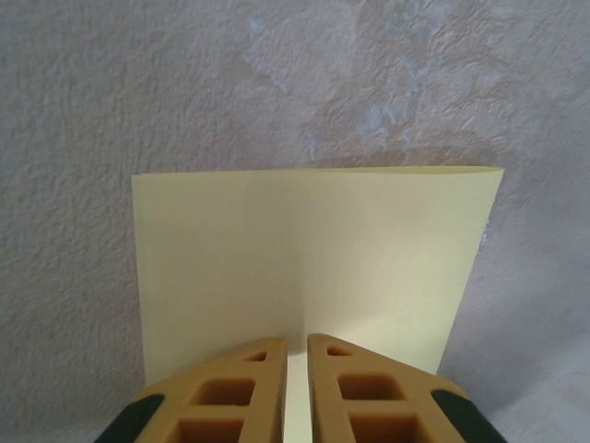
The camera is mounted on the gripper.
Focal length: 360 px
The depth of the yellow paper sheet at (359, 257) is 9.3 cm.
For a straight-on approach to the yellow paper sheet, shift the end effector 1.7 cm right and 2.2 cm up.
